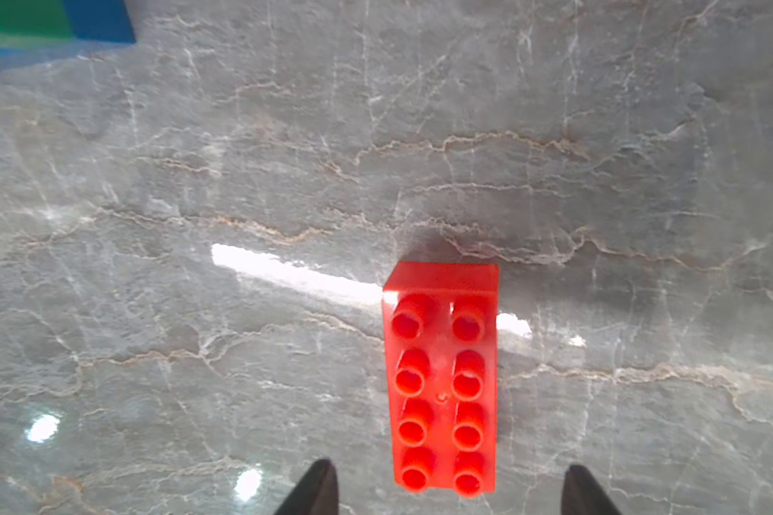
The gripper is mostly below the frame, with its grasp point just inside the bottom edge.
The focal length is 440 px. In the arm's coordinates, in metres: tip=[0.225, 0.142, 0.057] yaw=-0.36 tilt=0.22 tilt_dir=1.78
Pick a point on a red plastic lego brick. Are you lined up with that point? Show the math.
Red plastic lego brick: pixel (441, 300)
Where the gripper would land: (461, 401)
Error right in the picture ~ -0.006 m
Error up in the picture ~ 0.027 m
Picture right, in the arm's axes = (cos(yaw), sin(yaw)) = (cos(-0.36), sin(-0.36)) = (0.936, -0.352)
Picture up, in the arm's axes = (-sin(yaw), cos(yaw)) = (0.352, 0.936)
Move = error right * picture right + error up * picture up = -0.006 * (0.936, -0.352) + 0.027 * (0.352, 0.936) = (0.004, 0.027) m
Goal = tip + move = (0.225, 0.142) + (0.004, 0.027) = (0.229, 0.169) m
Distance to move = sqrt(0.004**2 + 0.027**2) = 0.027 m
Lined up (within 0.02 m)? 0.027 >= 0.02, so no
